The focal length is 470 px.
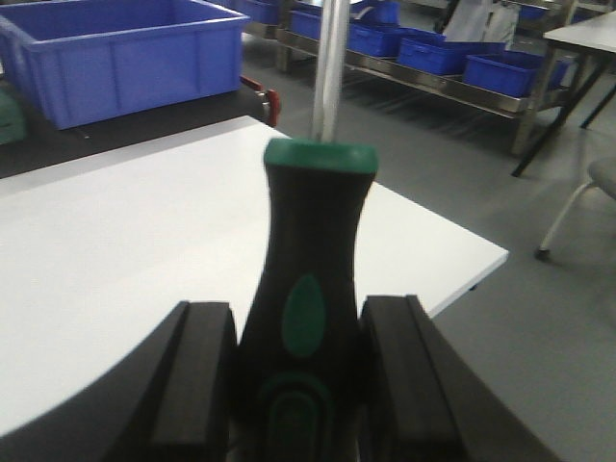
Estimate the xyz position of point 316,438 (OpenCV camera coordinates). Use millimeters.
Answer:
(4, 46, 96)

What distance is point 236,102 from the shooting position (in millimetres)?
1153

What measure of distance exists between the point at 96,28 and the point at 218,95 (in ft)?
1.160

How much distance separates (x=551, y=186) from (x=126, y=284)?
2442 mm

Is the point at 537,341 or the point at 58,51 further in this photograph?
the point at 537,341

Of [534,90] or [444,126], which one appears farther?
[444,126]

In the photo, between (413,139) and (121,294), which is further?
(413,139)

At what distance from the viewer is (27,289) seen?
622mm

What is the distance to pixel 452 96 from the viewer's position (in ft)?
9.046

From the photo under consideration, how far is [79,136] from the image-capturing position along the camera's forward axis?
36.91 inches

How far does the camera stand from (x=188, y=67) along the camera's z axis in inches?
41.40

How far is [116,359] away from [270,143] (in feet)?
1.680

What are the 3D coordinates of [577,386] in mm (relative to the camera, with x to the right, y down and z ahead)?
(843, 528, 1439)

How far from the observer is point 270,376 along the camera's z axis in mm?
96

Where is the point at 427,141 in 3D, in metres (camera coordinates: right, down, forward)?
(0.797, -0.421, 2.906)

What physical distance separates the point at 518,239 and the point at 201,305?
2.210m

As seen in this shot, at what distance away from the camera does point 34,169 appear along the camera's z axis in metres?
0.882

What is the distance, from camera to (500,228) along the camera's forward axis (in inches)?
84.40

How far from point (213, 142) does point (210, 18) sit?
0.375 m

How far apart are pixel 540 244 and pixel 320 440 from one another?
221.7cm

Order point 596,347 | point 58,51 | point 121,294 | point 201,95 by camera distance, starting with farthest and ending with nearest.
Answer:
point 596,347 > point 201,95 > point 58,51 > point 121,294

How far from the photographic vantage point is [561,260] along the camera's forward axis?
77.26 inches

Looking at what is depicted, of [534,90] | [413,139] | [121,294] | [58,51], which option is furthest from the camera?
[413,139]
